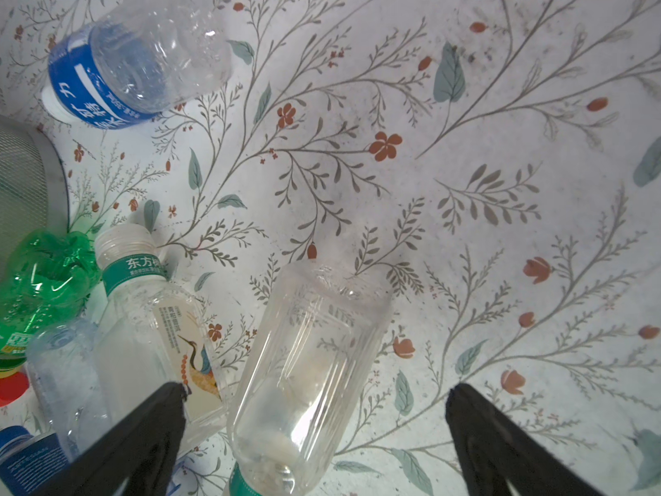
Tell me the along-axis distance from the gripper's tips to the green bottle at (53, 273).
approximately 13.7 centimeters
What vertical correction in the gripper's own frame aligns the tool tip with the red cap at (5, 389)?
down: 18.2 centimeters
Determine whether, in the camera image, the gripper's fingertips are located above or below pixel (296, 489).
above
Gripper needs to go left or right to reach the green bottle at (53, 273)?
left
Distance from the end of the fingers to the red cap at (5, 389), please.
approximately 41.3 centimeters
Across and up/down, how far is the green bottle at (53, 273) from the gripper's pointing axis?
left: 22.9 centimeters, then down: 3.9 centimeters
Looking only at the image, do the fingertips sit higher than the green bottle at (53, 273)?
no
